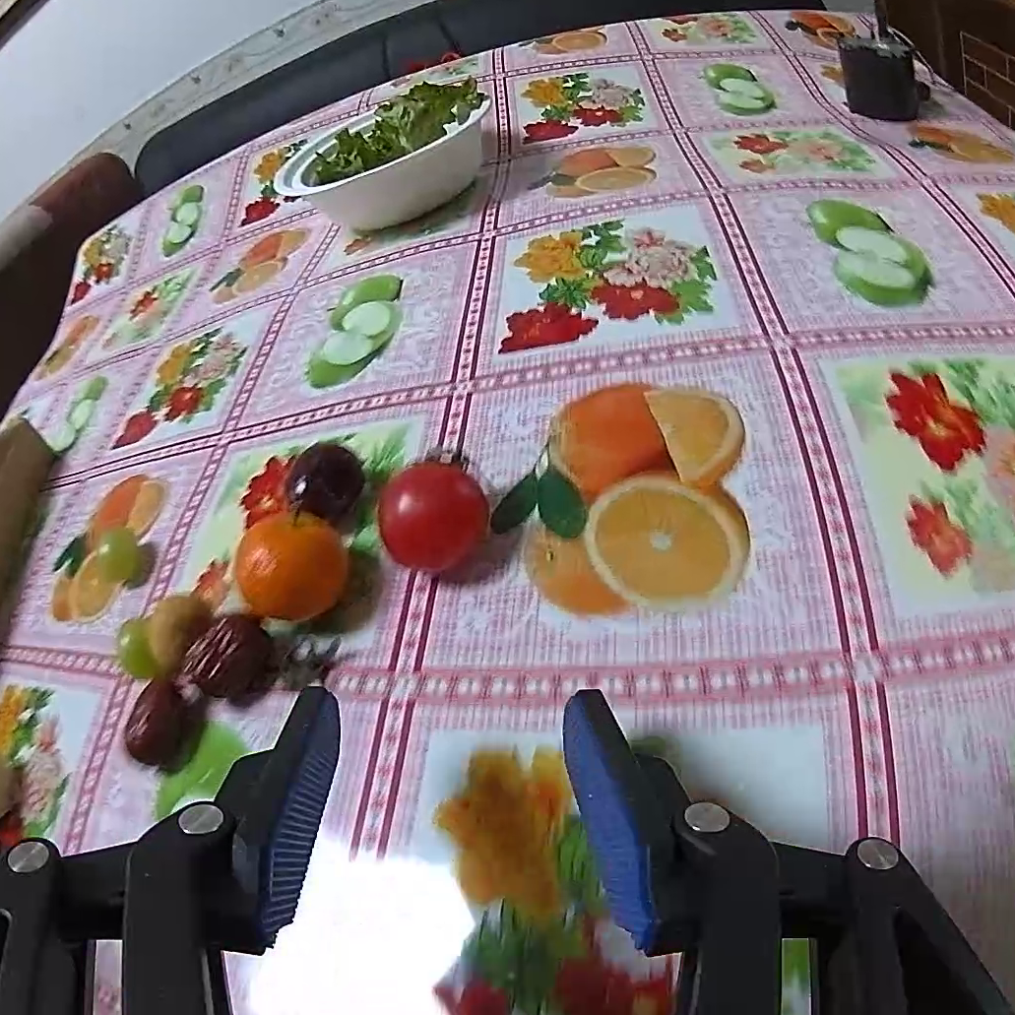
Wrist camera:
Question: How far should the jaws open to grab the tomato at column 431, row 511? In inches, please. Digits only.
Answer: 1.3

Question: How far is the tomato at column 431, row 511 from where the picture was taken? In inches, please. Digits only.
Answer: 6.6

